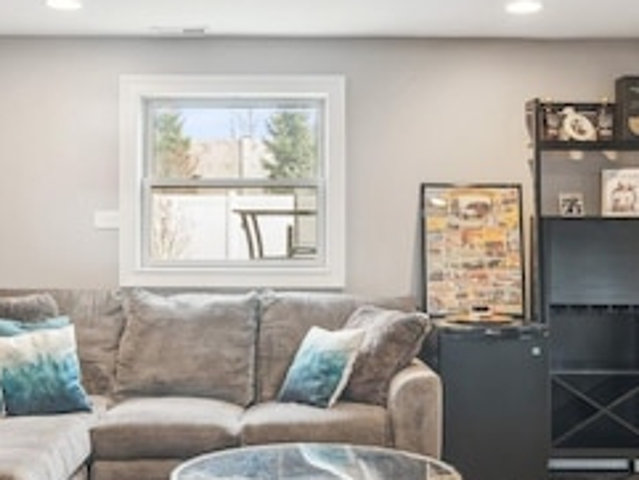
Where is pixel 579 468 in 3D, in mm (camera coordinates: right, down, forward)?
(1377, 1210, 4853)

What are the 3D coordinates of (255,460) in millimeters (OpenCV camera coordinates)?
(-216, 746, 3091)

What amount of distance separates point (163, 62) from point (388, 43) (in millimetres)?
1209

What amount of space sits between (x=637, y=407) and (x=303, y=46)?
257cm

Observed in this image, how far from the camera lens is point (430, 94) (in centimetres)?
492

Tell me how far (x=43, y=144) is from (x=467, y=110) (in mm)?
2274

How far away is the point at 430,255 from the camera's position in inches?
189

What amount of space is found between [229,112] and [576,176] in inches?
74.7

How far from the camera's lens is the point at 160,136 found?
497cm

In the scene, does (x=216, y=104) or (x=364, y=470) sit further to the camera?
(x=216, y=104)

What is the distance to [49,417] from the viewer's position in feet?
12.6

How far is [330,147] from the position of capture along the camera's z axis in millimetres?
4893

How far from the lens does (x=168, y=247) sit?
4961mm

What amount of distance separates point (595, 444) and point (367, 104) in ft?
6.97

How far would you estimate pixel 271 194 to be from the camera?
4.97m

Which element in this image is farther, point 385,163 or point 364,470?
point 385,163

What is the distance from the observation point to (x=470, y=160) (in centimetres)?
492

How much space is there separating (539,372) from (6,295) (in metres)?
2.67

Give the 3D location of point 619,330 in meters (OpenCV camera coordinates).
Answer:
(1.58, 0.48, 4.85)

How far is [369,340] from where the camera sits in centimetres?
412
